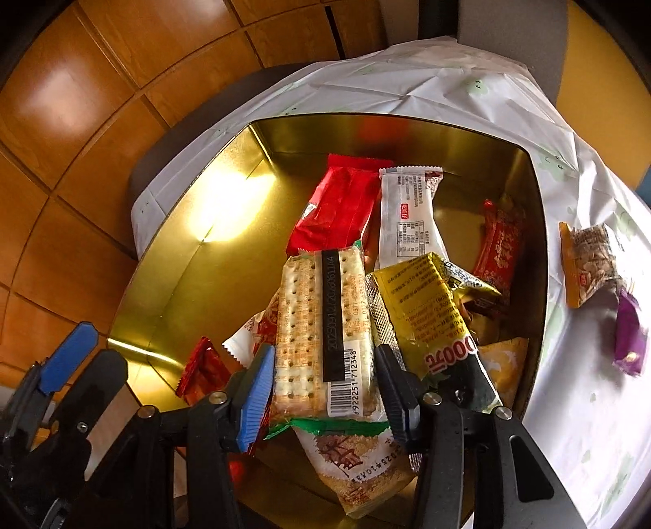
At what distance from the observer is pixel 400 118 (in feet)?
0.533

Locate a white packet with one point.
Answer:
[409,220]

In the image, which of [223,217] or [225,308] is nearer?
[225,308]

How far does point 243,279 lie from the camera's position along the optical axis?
0.197 metres

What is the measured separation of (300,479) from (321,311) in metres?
0.111

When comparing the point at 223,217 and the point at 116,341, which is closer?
the point at 116,341

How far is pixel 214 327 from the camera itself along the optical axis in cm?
18.6

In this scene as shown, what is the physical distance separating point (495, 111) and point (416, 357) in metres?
0.329

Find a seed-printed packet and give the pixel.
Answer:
[586,265]

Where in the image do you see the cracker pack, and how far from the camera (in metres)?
(322, 326), 0.114 metres

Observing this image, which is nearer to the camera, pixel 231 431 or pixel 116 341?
pixel 231 431

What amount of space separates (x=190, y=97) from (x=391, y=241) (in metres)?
0.779

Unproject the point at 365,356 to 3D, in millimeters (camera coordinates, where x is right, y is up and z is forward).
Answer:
(18, -31, 102)

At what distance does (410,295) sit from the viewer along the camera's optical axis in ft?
0.385

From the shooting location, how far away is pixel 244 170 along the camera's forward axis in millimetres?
246

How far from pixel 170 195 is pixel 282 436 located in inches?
13.82

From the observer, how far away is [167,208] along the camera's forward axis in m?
0.292

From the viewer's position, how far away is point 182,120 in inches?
20.29

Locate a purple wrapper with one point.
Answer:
[629,338]

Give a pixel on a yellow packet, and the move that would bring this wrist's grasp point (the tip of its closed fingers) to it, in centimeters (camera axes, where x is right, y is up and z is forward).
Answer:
[427,309], offset (4.7, 2.5, -2.1)

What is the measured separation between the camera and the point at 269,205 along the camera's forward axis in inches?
8.83

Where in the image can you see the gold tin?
[537, 228]

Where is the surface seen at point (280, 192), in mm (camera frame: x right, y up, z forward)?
(-42, 89, 228)
